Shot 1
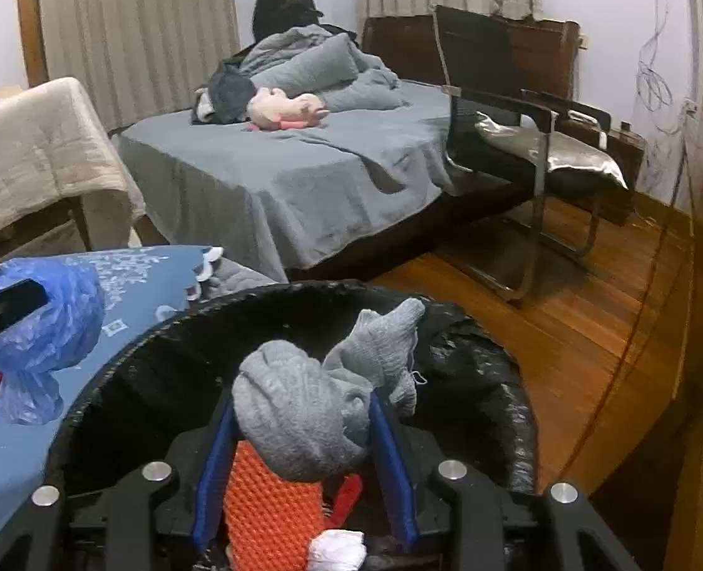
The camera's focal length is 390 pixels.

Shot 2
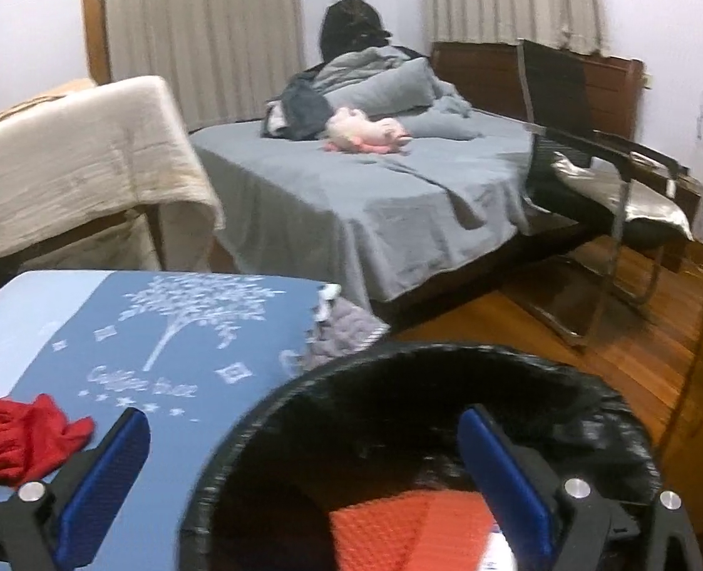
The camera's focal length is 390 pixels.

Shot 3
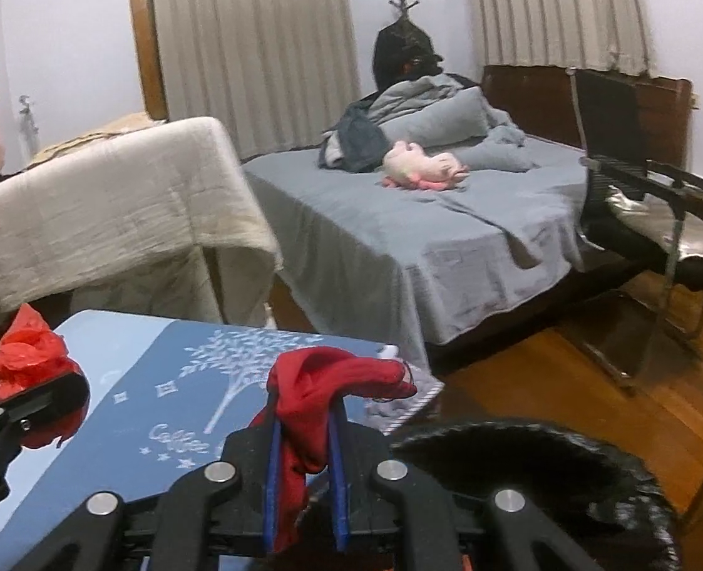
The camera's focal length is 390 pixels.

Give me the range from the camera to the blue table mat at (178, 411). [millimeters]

About 388 millimeters.

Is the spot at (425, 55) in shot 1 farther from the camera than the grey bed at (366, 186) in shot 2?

Yep.

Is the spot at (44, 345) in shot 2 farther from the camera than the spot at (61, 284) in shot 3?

Nope.

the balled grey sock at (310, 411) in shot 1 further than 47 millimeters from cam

Yep.

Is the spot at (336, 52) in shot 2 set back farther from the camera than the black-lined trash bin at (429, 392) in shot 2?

Yep.

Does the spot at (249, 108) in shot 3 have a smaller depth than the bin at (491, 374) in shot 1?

Nope.

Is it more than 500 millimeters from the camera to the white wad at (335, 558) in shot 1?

Nope.

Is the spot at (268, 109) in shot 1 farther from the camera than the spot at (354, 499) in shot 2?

Yep.

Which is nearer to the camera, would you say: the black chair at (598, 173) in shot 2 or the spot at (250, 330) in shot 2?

The spot at (250, 330) in shot 2.

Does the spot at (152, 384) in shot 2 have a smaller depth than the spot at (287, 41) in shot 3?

Yep.

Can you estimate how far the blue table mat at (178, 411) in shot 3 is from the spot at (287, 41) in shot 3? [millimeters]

About 2798 millimeters.

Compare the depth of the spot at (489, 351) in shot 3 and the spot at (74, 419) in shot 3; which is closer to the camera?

The spot at (74, 419) in shot 3.

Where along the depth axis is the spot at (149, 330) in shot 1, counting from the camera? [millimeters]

About 314 millimeters.

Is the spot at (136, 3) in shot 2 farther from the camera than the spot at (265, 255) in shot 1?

Yep.

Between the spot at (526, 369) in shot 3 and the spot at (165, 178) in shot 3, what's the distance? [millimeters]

About 1129 millimeters.

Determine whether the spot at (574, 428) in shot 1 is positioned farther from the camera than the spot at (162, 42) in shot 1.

Nope.

